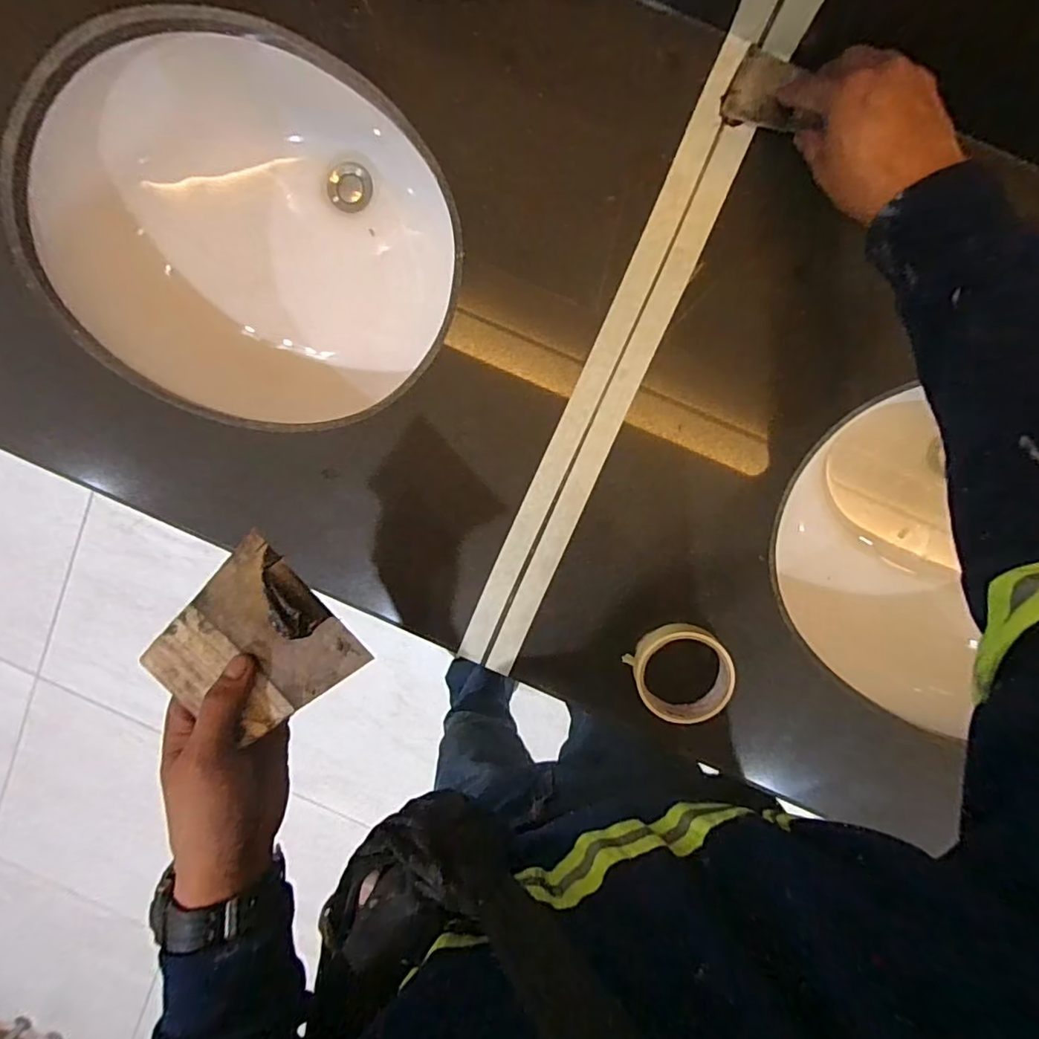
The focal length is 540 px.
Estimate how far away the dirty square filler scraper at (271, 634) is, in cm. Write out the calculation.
Edges: (190, 714), (315, 594)
Real size ≈ 10.9 cm
Size in pixels = √((315 − 190)² + (714 − 594)²) = 173 px
Distance from the camera = focal length × real size / size in pixels = 540 × 10.9 / 173 = 34.0 cm
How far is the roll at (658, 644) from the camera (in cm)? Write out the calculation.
Edges: (660, 626), (707, 721)
Real size ≈ 9.8 cm
Size in pixels = √((707 − 660)² + (721 − 626)²) = 106 px
Distance from the camera = focal length × real size / size in pixels = 540 × 9.8 / 106 = 49.9 cm
